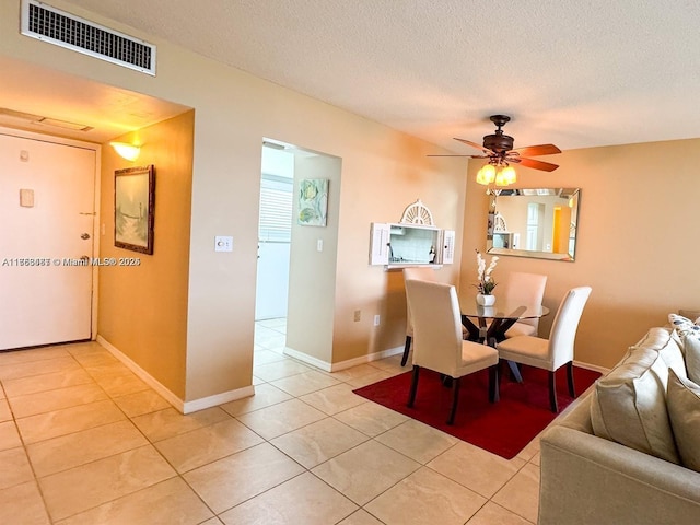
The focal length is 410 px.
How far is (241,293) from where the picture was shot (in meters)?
3.02

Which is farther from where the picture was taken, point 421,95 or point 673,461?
point 421,95

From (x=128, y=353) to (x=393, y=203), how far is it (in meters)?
2.85

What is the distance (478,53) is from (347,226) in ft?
5.95

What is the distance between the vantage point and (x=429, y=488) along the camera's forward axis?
6.93ft

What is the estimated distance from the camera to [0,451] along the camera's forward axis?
87.9 inches

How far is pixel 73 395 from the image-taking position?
2.99 metres

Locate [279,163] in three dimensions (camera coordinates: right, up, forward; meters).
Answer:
(-1.00, 1.40, 5.75)

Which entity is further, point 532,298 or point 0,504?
point 532,298

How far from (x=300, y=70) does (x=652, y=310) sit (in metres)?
3.88

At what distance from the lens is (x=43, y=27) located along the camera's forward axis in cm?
204

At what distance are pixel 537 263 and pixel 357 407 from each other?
285 cm

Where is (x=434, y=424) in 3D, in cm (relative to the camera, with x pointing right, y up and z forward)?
(59, -113, 283)

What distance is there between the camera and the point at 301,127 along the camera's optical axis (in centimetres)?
325

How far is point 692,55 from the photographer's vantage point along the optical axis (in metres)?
2.20

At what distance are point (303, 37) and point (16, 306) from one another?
3.66m

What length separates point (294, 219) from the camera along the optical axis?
4.12m

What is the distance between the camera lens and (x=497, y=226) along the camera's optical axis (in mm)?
4910

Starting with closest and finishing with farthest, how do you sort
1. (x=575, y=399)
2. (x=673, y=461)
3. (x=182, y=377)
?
(x=673, y=461)
(x=182, y=377)
(x=575, y=399)

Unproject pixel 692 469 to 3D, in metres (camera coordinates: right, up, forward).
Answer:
(1.02, -0.62, 1.21)

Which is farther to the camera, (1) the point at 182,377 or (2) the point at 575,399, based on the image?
(2) the point at 575,399

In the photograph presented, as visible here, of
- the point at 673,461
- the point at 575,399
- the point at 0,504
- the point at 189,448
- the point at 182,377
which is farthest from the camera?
the point at 575,399

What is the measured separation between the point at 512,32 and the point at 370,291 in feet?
8.28
